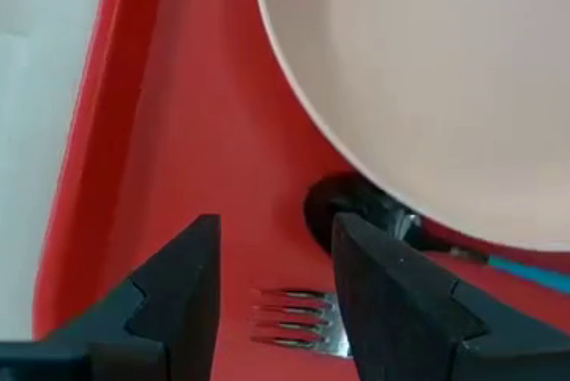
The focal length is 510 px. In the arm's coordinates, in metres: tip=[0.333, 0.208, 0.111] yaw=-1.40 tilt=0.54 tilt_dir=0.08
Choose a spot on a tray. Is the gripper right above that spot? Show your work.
Tray: pixel (196, 143)
Spot straight below the gripper: (248, 243)
Offset right in the picture ≈ -0.023 m
Offset up in the picture ≈ 0.045 m
Picture right, in the arm's axes = (cos(yaw), sin(yaw)) = (cos(-1.40), sin(-1.40)) = (0.170, -0.985)
Picture up, in the arm's axes = (-sin(yaw), cos(yaw)) = (0.985, 0.170)
Move = offset right · picture right + offset up · picture up = -0.023 · (0.170, -0.985) + 0.045 · (0.985, 0.170) = (0.040, 0.030) m
New position = tip + move = (0.333, 0.208) + (0.040, 0.030) = (0.373, 0.238) m
Length of the move = √(0.040² + 0.030²) = 0.050 m
Lined up (within 0.02 m)? 0.050 ≥ 0.02, so no
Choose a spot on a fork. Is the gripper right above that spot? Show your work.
Fork: pixel (299, 318)
Spot straight below the gripper: (248, 243)
Offset right in the picture ≈ 0.022 m
Offset up in the picture ≈ -0.032 m
Picture right, in the arm's axes = (cos(yaw), sin(yaw)) = (cos(-1.40), sin(-1.40)) = (0.170, -0.985)
Picture up, in the arm's axes = (-sin(yaw), cos(yaw)) = (0.985, 0.170)
Move = offset right · picture right + offset up · picture up = 0.022 · (0.170, -0.985) + (-0.032) · (0.985, 0.170) = (-0.028, -0.027) m
New position = tip + move = (0.333, 0.208) + (-0.028, -0.027) = (0.305, 0.181) m
Length of the move = √((-0.028)² + (-0.027)²) = 0.039 m
Lined up (within 0.02 m)? 0.039 ≥ 0.02, so no
